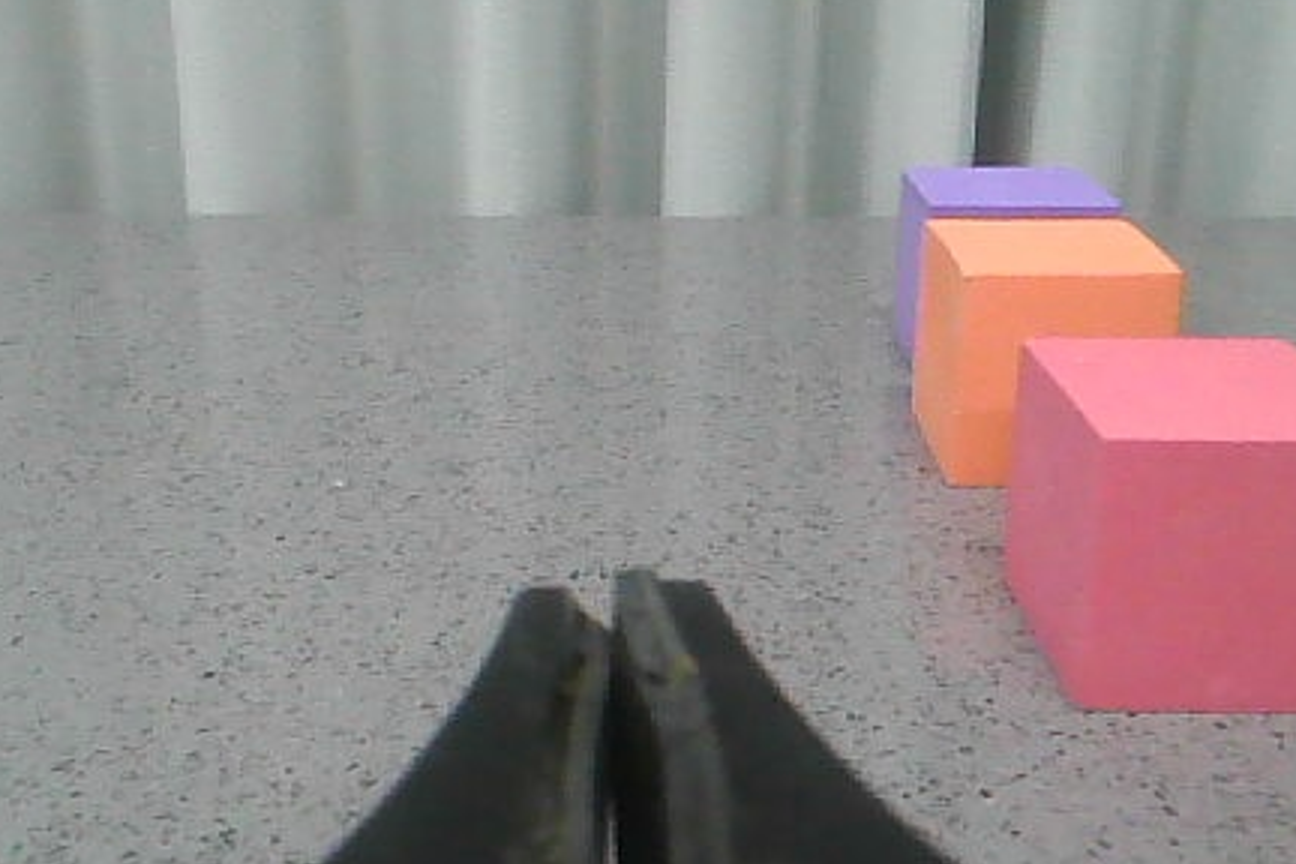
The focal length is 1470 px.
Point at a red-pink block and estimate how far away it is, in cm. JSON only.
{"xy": [1207, 487], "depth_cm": 28.7}
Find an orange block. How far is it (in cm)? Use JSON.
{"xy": [1006, 280], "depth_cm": 39.1}
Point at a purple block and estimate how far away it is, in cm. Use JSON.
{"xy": [994, 190], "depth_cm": 49.2}
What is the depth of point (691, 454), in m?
0.431
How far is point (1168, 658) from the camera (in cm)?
29.9
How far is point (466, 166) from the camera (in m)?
0.722
